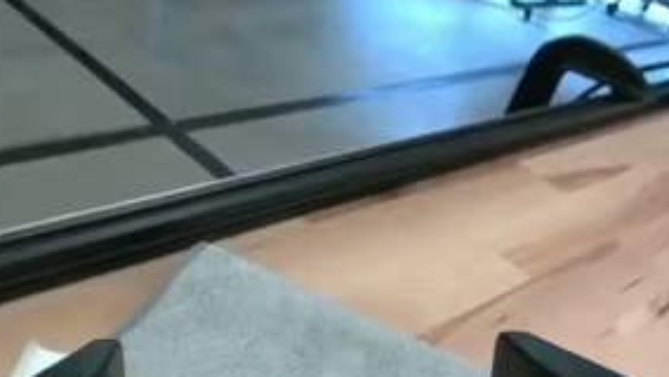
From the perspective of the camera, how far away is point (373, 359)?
0.30 m

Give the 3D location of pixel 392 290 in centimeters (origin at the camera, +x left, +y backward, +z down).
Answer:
(-2.7, -37.3, 5.0)

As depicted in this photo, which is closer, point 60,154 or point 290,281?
point 290,281

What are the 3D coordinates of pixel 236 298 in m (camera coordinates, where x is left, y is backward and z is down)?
(0.041, -0.309, 0.045)

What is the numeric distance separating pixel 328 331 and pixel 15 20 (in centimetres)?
261.9

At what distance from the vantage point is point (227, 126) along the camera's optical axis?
7.542 ft

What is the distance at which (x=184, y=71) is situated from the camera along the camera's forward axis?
8.366 ft

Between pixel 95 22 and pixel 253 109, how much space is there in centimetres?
76.5

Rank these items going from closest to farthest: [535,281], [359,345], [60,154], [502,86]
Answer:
1. [359,345]
2. [535,281]
3. [60,154]
4. [502,86]

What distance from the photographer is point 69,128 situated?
203.8cm

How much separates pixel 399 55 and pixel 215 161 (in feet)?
4.57

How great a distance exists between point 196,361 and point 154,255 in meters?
0.08

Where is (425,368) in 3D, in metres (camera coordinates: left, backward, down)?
(-0.034, -0.301, 0.071)

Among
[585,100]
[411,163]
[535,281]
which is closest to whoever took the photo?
[535,281]

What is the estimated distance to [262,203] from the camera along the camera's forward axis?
393 millimetres

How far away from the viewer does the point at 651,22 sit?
14.900ft

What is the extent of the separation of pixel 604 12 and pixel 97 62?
3181 millimetres

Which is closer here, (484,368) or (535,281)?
(484,368)

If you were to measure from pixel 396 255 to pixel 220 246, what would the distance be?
9.5 cm

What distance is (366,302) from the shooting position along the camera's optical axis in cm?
35.8

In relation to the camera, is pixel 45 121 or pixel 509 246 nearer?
pixel 509 246

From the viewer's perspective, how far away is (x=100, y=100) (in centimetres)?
222.4

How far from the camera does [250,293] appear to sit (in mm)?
314
